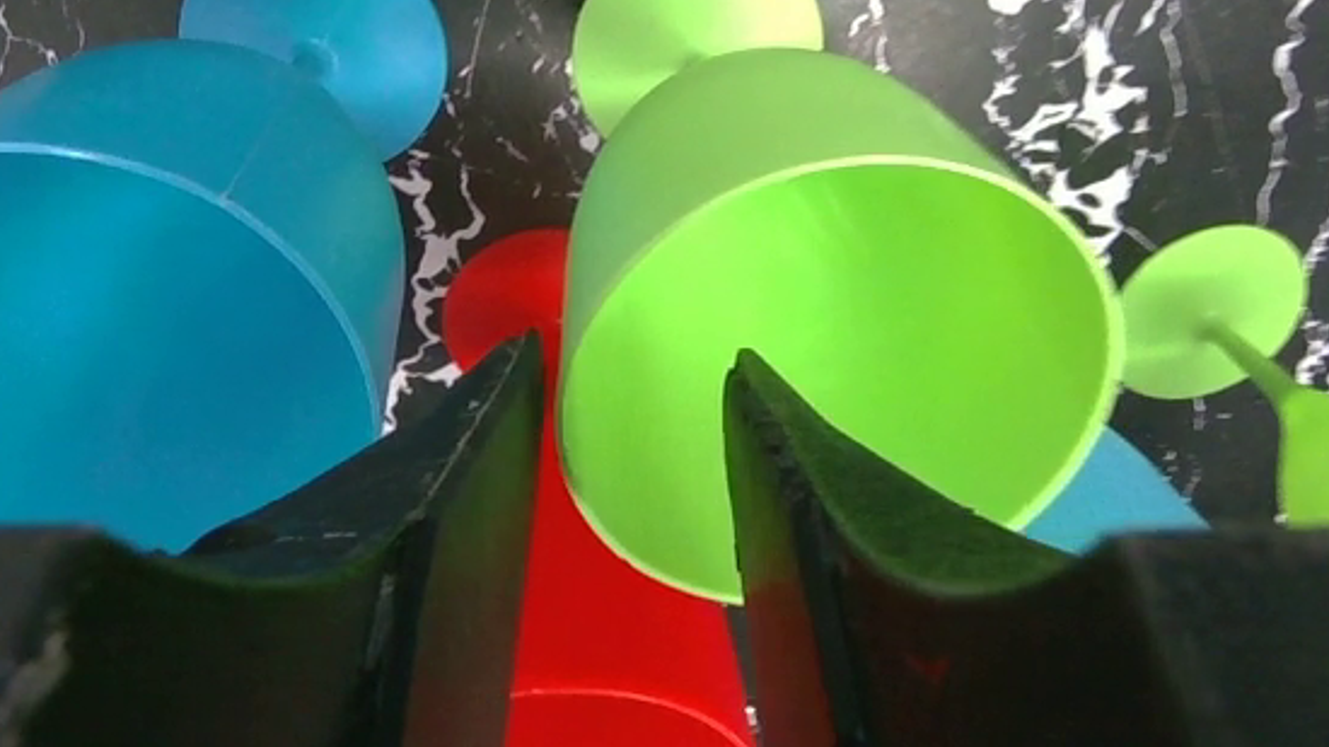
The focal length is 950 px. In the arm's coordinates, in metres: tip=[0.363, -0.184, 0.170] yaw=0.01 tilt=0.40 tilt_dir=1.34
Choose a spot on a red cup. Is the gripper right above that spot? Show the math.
Red cup: pixel (598, 615)
Where the gripper would land: (590, 67)
Error right in the picture ~ -0.006 m
Error up in the picture ~ -0.062 m
Picture right, in the arm's axes = (cos(yaw), sin(yaw)) = (cos(0.01), sin(0.01)) = (1.000, 0.010)
Picture up, in the arm's axes = (-sin(yaw), cos(yaw)) = (-0.010, 1.000)
Move = error right * picture right + error up * picture up = -0.006 * (1.000, 0.010) + (-0.062) * (-0.010, 1.000) = (-0.005, -0.062) m
New position = tip + move = (0.363, -0.184) + (-0.005, -0.062) = (0.358, -0.246) m
Distance to move = sqrt((-0.005)**2 + (-0.062)**2) = 0.062 m
Lined up (within 0.02 m)? 0.062 >= 0.02, so no
